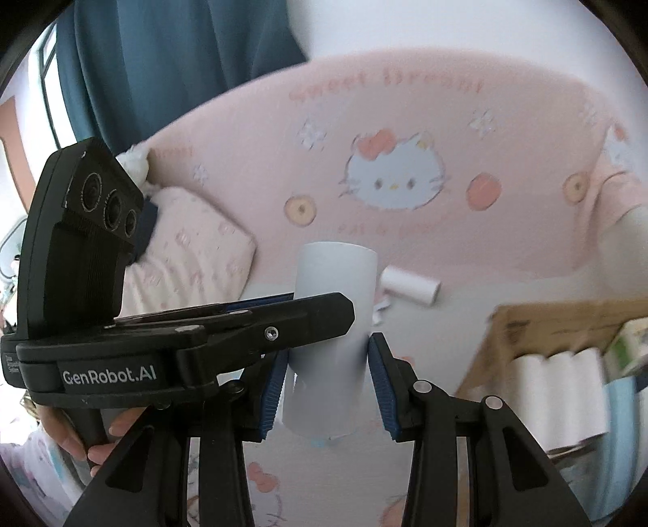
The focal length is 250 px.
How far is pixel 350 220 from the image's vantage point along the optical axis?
0.484 m

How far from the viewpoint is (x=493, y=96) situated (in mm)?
257

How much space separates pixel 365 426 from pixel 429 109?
48.5 cm

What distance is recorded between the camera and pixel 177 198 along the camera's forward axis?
20.27 inches

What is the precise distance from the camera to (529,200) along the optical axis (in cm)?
32.8

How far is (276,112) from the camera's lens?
394mm

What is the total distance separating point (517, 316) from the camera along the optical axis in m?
0.151

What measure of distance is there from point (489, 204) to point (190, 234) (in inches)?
24.33

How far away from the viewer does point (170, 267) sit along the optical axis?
18.43 inches

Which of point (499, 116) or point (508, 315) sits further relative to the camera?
point (499, 116)

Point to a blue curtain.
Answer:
(162, 61)

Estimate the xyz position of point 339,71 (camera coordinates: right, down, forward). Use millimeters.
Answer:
(22, -341, 323)

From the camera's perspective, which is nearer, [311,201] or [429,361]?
[429,361]

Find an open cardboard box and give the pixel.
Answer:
(547, 324)

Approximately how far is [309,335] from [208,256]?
0.491m

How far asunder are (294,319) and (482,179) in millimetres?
423

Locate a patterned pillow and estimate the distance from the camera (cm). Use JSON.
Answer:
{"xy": [190, 259], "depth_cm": 49.3}

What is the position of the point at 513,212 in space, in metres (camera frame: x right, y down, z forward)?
(0.344, -0.108, 0.352)

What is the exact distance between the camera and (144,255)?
44.8 cm

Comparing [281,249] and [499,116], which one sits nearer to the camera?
[499,116]
